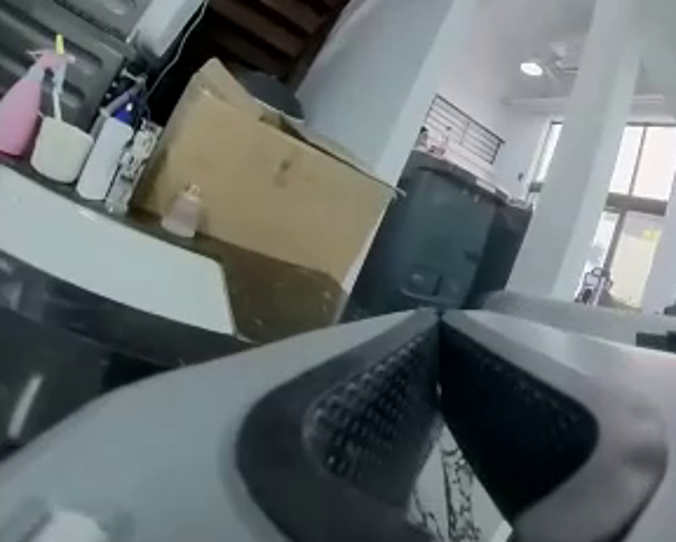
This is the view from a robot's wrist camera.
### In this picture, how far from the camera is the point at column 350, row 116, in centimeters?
146.3 cm

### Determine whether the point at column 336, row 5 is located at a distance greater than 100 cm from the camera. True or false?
true

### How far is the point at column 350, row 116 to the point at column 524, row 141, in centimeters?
258.6 cm

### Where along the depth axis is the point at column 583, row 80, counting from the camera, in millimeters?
1301 mm

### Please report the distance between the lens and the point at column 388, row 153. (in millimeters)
1120 mm

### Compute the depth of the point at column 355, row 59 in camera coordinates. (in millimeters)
1708 mm

